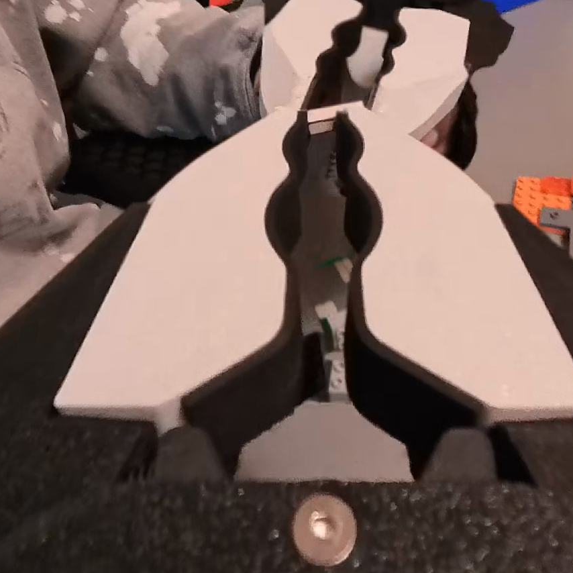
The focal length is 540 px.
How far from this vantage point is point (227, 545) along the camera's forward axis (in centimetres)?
5.6

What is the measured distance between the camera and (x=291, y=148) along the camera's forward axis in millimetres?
109

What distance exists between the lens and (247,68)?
324 mm

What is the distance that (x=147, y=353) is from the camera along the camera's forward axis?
0.248 ft

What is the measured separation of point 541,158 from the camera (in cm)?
35.5

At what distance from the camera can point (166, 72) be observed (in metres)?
0.362

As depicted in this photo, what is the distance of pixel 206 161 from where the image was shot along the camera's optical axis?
0.343 feet

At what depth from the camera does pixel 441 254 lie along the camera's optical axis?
0.084 m

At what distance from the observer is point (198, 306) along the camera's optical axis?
8.0 cm

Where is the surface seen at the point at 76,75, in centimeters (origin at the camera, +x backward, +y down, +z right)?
(-37.4, -15.5, -15.1)

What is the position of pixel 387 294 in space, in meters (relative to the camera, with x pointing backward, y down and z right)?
(-0.080, 0.000, 0.015)

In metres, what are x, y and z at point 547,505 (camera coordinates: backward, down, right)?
(-0.057, 0.019, 0.025)
